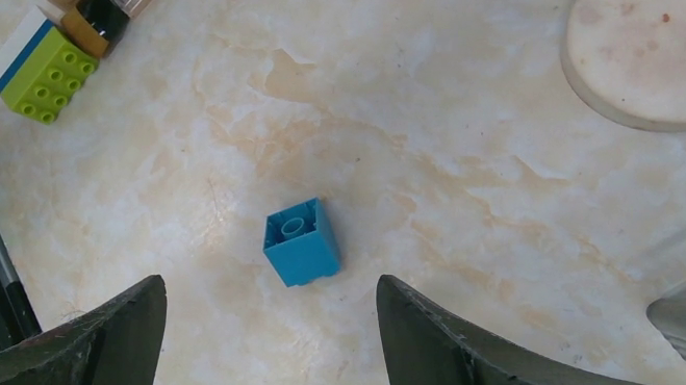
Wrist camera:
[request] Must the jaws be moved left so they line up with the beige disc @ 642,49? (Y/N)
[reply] N
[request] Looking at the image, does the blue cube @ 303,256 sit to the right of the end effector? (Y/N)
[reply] Y
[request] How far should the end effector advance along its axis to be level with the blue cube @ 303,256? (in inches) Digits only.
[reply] 2.2
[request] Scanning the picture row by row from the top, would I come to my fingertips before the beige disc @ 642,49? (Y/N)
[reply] N
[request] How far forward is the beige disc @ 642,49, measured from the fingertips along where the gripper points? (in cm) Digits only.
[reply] 10.7
